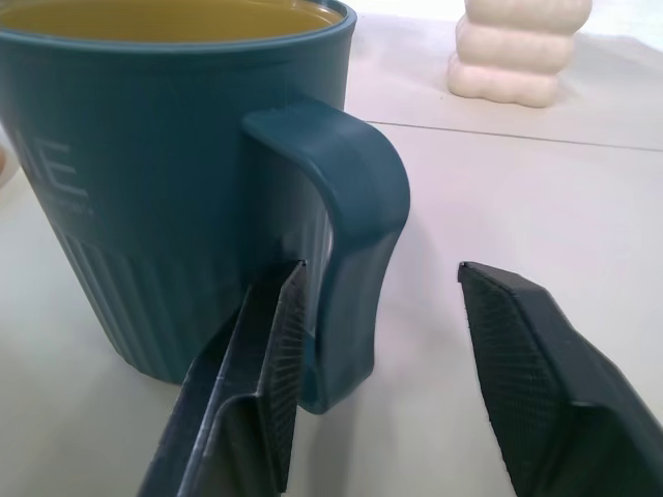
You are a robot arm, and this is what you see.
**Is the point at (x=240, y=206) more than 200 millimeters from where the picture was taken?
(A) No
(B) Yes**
(A) No

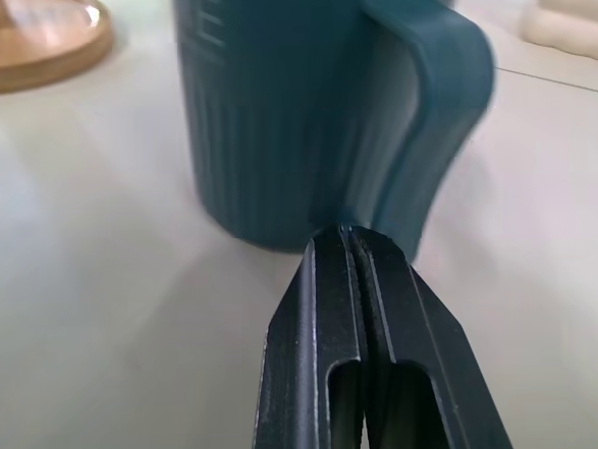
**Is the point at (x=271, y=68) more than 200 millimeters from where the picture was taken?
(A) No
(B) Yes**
(A) No

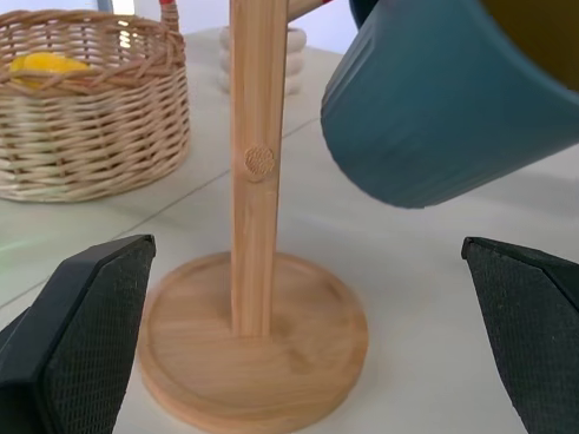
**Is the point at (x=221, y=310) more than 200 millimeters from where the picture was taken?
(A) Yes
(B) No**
(A) Yes

